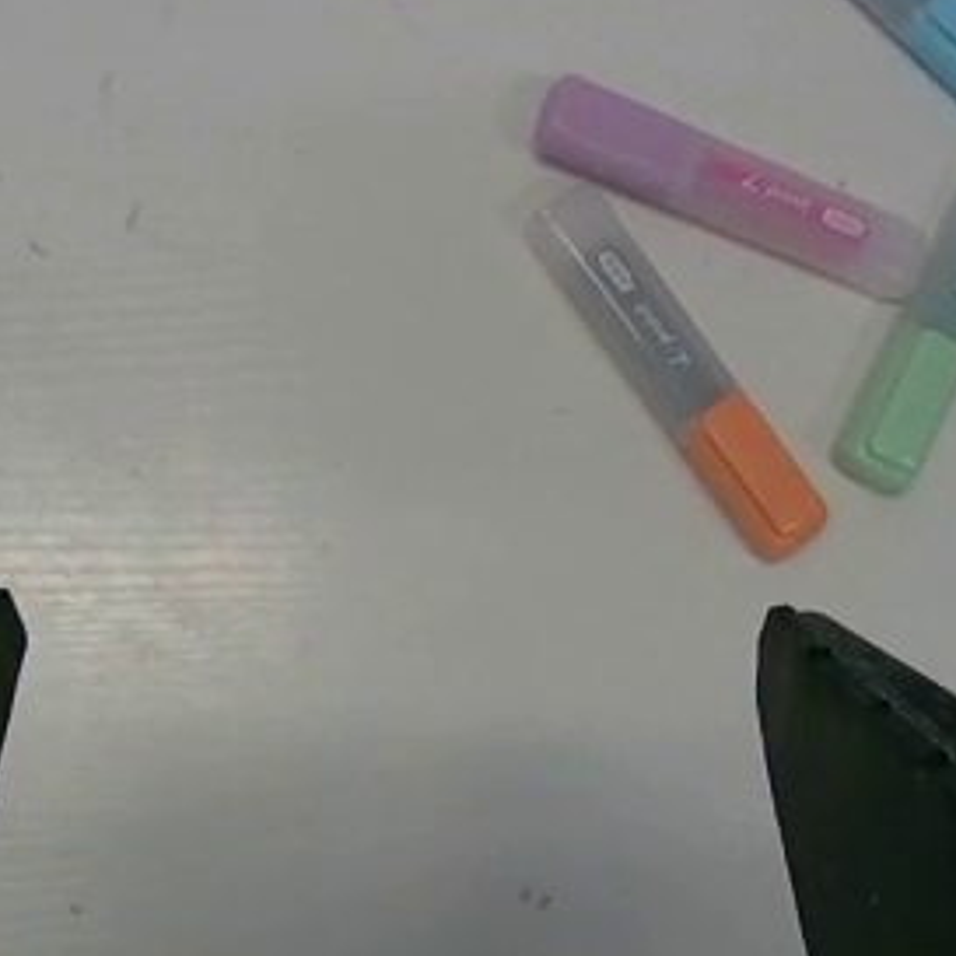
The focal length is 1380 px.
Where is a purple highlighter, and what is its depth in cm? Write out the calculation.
Pixel: (723, 190)
Edges: (541, 111), (917, 275)
Size in the image = √((917 - 541)² + (275 - 111)²) = 410 px
Actual size ≈ 11.8 cm
Distance = focal length · actual size / size in the image = 1380 · 11.8 / 410 = 39.7 cm
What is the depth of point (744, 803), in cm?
37.1
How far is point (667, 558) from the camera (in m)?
0.378
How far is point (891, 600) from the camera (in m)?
0.386
